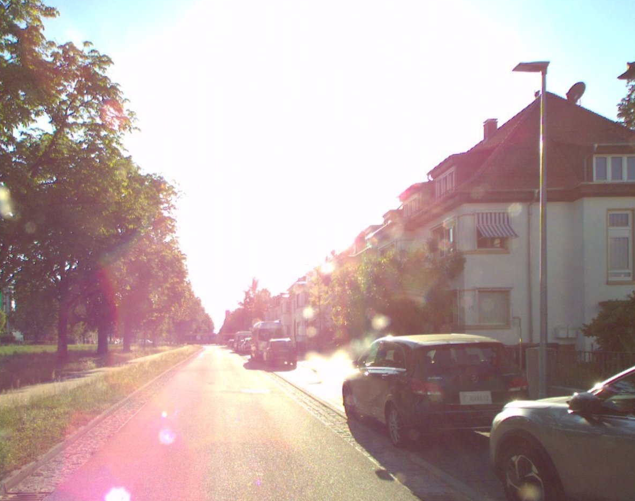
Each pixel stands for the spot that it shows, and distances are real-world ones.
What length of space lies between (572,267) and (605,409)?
21.2 metres

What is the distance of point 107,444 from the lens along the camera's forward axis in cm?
667

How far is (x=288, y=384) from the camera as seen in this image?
17.8m

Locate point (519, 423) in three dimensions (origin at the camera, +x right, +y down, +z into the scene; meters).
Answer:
(1.64, 1.46, 4.63)

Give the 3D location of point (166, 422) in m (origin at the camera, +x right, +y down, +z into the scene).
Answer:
(-2.74, 3.04, 8.72)

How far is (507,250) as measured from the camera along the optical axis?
23.3 m

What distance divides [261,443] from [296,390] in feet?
28.0

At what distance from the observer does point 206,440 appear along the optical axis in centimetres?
711

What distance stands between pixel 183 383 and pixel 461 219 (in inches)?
525

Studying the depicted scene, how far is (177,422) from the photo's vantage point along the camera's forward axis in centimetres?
885

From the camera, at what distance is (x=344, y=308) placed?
24319mm

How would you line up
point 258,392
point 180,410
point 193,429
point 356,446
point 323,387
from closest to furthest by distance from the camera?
point 356,446
point 193,429
point 180,410
point 258,392
point 323,387

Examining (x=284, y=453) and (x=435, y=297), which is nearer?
(x=284, y=453)

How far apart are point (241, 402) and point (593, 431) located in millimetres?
9142

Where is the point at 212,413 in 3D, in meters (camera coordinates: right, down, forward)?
(-2.14, 3.24, 9.98)

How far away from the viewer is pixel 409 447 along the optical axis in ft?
24.2

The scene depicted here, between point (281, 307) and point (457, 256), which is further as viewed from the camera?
point (281, 307)

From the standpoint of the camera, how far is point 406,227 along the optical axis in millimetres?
27891

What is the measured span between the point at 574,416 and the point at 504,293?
1970 cm

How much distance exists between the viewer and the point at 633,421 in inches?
144

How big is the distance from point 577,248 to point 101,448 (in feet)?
71.1

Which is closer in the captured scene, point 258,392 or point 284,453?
point 284,453

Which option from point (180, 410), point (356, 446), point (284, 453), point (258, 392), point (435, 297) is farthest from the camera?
point (435, 297)
